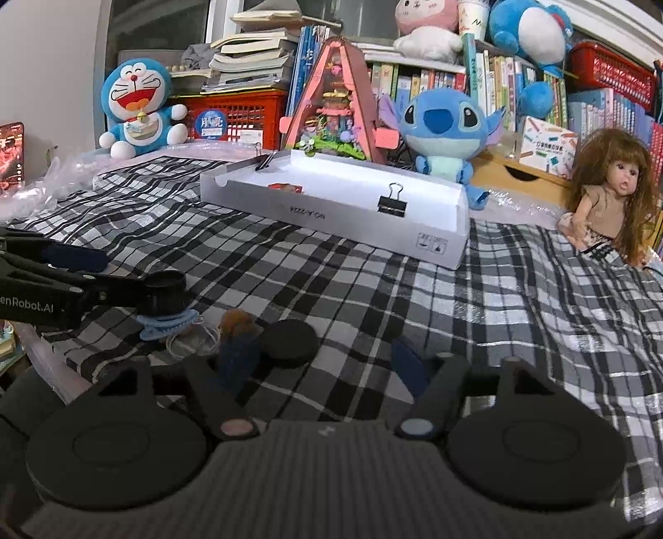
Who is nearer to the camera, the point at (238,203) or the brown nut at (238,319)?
brown nut at (238,319)
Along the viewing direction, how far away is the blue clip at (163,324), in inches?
6.3
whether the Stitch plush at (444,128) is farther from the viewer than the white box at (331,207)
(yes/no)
Yes
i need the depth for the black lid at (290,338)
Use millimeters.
167
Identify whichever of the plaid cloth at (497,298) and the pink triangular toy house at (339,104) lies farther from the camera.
pink triangular toy house
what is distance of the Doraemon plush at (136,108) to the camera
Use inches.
20.8
